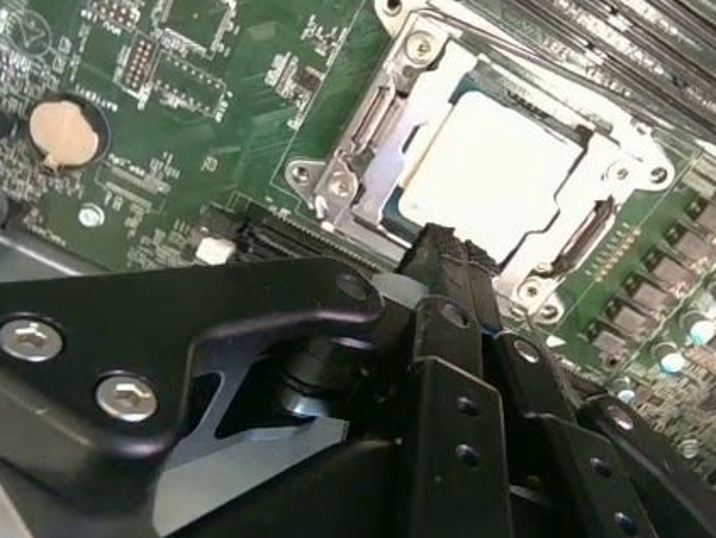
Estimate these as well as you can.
> For this photo, is the spot at (297,365) or the spot at (106,5) closer to the camera? Tell me briefly.
The spot at (297,365) is closest.
> Judge whether the spot at (89,331) lies more than 2 inches away from the camera.
yep
> Figure out the depth difference between the spot at (396,246) and the closer spot at (285,302)
Tell me briefly.
The gap is 4.6 inches.
> Distance of the spot at (352,5) from camera < 3 inches?
nope
> The spot at (396,246) and the spot at (352,5): distance? Tell me briefly.
I get 2.8 inches.
> What distance is the spot at (555,338) from the camera at? Tell me briefly.
The camera is 9.0 inches from the spot at (555,338).
> Could you tell me how far apart the spot at (555,338) and the spot at (106,5) really are? Tell me briefly.
They're about 6.8 inches apart.
